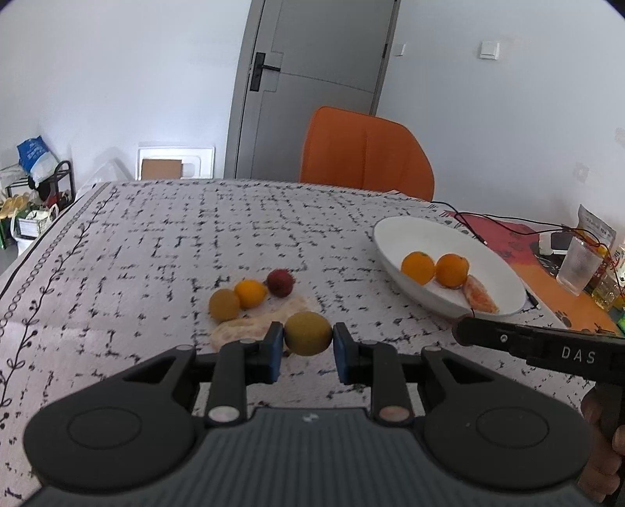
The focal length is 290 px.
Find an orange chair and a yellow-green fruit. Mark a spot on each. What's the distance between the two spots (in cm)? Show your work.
Orange chair: at (367, 152), depth: about 83.3 cm
Yellow-green fruit: at (307, 333), depth: about 13.5 cm
Gap in the image plane: about 40.4 cm
Depth gap = 83.3 - 13.5 = 69.8 cm
Distance = sqrt(gap in the image plane^2 + depth gap^2) = sqrt(40.4^2 + 69.8^2) = 80.6 cm
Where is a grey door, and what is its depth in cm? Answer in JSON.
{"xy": [308, 78], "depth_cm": 142.9}
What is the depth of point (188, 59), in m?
1.186
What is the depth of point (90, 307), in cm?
18.5
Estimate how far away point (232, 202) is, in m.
0.405
